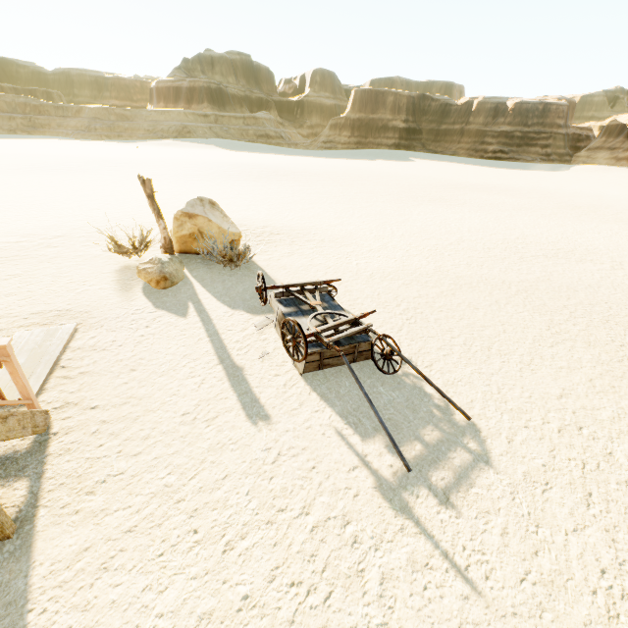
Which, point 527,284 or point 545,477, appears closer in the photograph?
point 545,477

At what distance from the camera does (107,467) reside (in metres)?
3.64

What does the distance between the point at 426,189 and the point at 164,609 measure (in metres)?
29.4

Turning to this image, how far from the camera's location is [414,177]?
119ft

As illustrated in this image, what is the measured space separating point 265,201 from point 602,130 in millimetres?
89986

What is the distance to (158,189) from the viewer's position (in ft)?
67.7

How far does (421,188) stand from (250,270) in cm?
2316

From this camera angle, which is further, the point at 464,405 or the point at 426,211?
the point at 426,211

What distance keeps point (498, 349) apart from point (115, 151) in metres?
64.6

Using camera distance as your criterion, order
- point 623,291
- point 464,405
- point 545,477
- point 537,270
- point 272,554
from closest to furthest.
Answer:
1. point 272,554
2. point 545,477
3. point 464,405
4. point 623,291
5. point 537,270

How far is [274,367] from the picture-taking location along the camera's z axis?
5340mm

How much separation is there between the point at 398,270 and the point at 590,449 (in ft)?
21.1

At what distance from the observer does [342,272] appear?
30.5 feet

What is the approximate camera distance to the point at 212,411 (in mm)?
4434

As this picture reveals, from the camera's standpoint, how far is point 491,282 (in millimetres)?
9141

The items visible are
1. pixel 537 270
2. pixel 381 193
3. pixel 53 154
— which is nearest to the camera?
pixel 537 270

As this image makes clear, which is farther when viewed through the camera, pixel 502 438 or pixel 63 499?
pixel 502 438

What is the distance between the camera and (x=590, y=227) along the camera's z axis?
53.8 feet

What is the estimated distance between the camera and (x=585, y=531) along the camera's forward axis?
326 centimetres

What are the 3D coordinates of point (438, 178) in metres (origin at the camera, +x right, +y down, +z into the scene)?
(14.37, -15.73, 36.34)

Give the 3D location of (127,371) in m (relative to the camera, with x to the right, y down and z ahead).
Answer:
(-3.03, 0.93, 5.09)

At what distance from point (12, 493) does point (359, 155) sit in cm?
7991

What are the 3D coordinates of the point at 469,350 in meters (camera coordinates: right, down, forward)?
(2.99, 0.71, 6.03)
